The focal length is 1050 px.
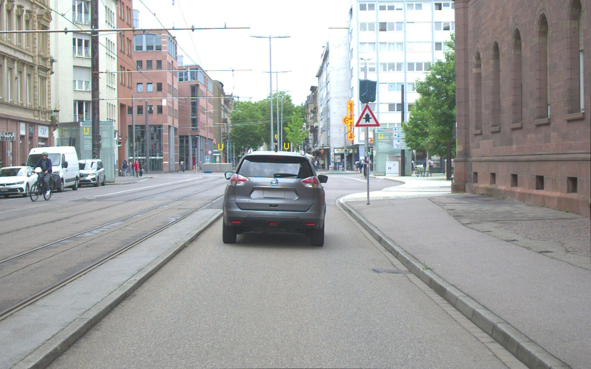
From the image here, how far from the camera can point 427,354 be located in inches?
320

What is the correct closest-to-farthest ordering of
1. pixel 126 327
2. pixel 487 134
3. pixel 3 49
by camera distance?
pixel 126 327 → pixel 487 134 → pixel 3 49

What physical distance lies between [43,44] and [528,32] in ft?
148

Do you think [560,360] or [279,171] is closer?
[560,360]

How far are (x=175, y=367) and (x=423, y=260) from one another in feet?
26.3

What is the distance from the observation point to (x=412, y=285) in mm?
12745

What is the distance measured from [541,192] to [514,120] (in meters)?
4.94

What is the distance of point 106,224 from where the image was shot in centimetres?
2125

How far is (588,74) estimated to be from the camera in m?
25.0

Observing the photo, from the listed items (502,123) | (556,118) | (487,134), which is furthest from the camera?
(487,134)

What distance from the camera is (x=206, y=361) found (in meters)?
7.55

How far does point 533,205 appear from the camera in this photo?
1021 inches

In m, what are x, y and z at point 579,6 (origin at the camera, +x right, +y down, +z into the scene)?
(6.76, -4.09, 24.97)

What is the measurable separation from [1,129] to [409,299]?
51890 mm

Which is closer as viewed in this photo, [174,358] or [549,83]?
[174,358]

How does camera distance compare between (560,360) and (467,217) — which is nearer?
(560,360)

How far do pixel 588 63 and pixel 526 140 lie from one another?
6.11m

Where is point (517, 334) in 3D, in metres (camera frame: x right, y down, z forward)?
(1.84, 1.25, 8.64)

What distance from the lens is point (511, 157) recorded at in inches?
1280

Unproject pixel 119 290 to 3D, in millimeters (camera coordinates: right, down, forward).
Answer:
(-1771, 1107, 10735)

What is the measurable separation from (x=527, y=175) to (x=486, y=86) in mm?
8012

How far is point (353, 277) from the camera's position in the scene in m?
13.2

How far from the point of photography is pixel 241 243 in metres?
17.6
